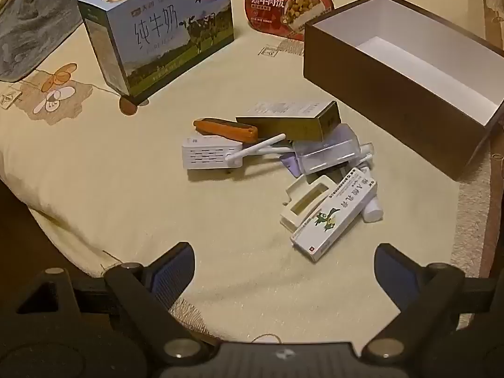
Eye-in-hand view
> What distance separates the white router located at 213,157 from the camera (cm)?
It's about 47.7 centimeters away.
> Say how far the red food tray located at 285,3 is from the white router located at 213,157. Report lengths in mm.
Best guess: 425 millimeters.
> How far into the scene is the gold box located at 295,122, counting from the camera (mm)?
It's 469 millimeters away.
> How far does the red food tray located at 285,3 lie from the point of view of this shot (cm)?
Somewhere near 71.0 centimeters.
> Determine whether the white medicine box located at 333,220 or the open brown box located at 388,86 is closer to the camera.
The white medicine box.
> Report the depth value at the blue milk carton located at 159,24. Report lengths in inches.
It's 22.0 inches away.
